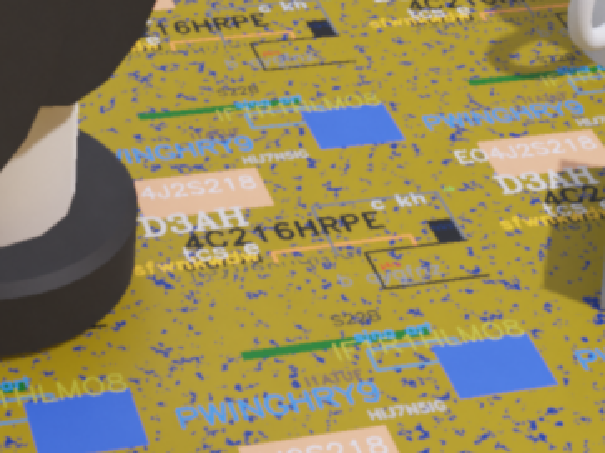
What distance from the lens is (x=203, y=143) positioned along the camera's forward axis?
74.2 centimetres

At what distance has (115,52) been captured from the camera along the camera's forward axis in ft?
1.938

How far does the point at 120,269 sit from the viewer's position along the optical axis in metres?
0.640

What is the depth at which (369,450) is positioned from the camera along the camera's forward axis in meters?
0.611

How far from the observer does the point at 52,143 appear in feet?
1.996

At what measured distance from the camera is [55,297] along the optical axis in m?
0.615
